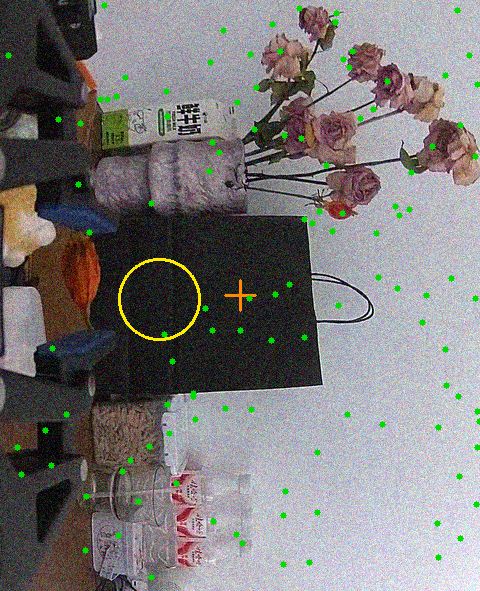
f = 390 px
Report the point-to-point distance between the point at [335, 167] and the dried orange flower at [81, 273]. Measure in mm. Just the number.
455
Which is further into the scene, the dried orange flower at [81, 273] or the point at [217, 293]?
point at [217, 293]
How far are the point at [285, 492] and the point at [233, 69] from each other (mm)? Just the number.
825
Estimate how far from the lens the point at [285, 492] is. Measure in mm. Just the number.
591
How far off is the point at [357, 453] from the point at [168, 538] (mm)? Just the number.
340
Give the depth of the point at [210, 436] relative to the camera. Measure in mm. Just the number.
609
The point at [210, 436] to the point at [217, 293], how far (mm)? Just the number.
243
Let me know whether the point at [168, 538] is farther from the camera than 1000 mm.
no
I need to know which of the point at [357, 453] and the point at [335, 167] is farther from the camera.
point at [357, 453]
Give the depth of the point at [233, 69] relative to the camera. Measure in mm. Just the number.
736
